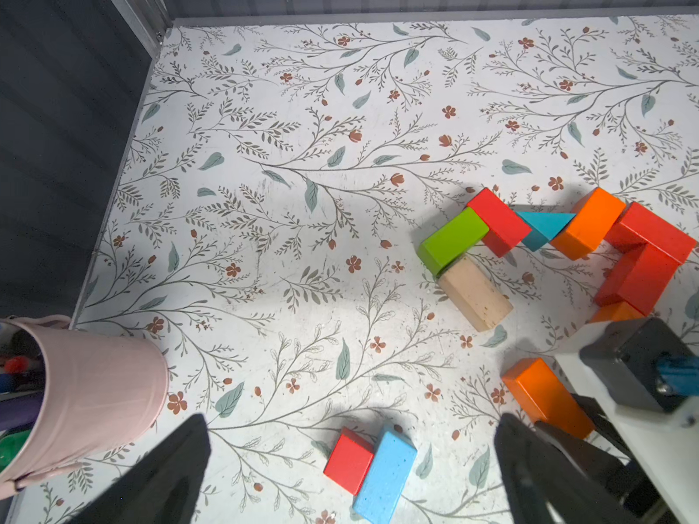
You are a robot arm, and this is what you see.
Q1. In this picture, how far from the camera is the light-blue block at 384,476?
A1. around 224 mm

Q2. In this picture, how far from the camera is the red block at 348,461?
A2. around 229 mm

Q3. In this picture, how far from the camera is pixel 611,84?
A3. around 352 mm

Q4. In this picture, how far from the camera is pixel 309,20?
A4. around 414 mm

